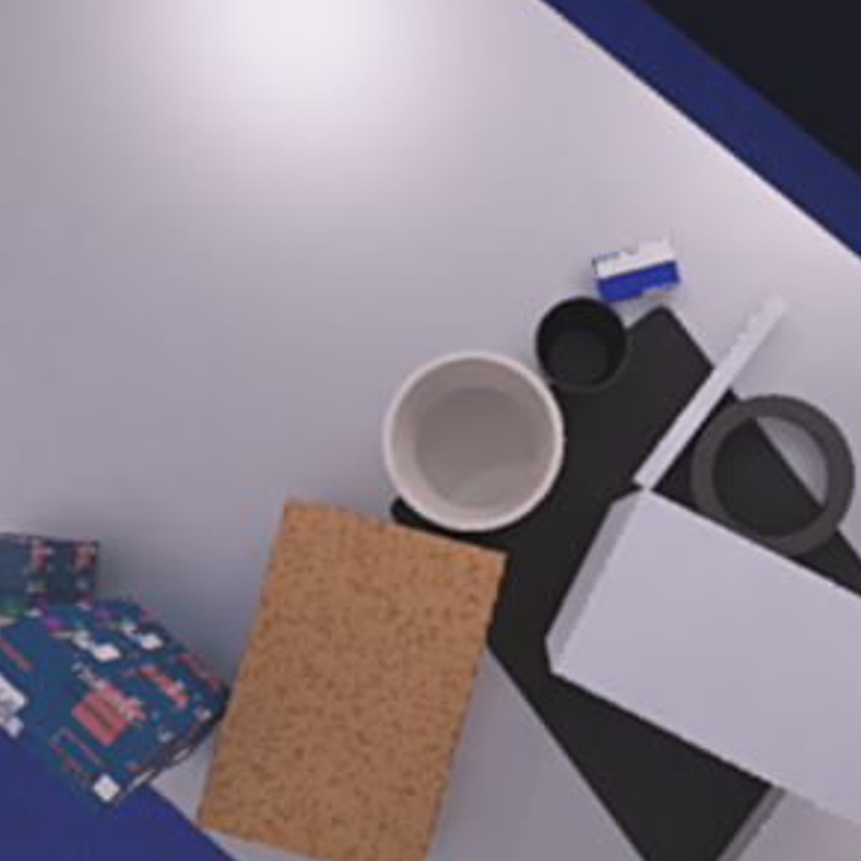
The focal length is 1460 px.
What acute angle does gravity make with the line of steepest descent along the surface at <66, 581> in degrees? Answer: 0°.
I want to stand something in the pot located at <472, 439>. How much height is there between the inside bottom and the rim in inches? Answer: 3in.
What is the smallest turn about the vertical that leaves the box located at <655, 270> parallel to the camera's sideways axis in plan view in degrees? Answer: 14°.
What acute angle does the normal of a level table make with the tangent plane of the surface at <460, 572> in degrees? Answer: 90°.
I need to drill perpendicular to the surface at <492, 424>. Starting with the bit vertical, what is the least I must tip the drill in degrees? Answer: 0°.
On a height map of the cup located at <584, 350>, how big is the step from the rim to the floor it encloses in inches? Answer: 3in.
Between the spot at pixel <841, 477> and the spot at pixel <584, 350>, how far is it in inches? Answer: 7in.
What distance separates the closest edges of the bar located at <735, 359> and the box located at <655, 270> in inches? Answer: 2in.
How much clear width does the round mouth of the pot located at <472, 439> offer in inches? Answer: 4in.
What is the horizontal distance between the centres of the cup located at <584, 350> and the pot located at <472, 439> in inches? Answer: 3in.
